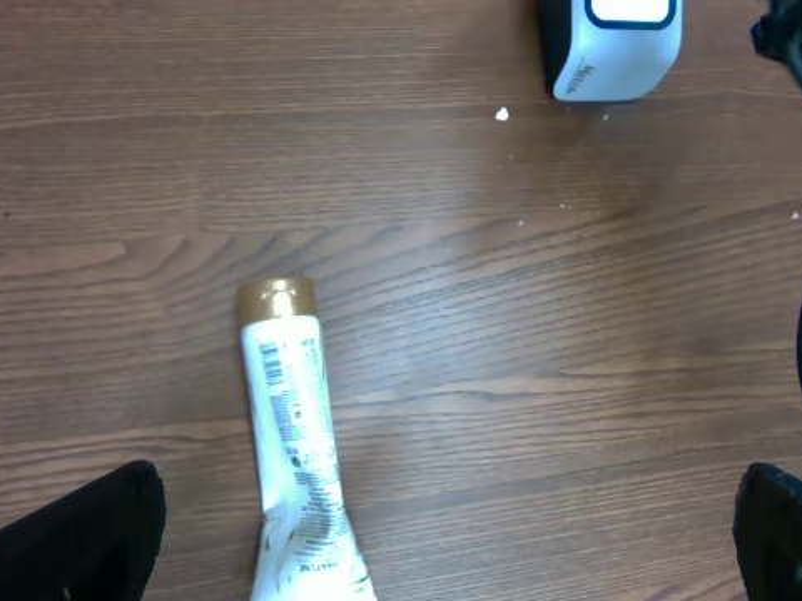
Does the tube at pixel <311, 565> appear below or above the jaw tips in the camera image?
below
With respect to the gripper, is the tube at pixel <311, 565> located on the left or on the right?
left
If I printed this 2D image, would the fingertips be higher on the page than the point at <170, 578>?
yes
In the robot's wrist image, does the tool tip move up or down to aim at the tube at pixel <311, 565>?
down
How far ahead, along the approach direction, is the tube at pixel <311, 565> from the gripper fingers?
13.7 cm
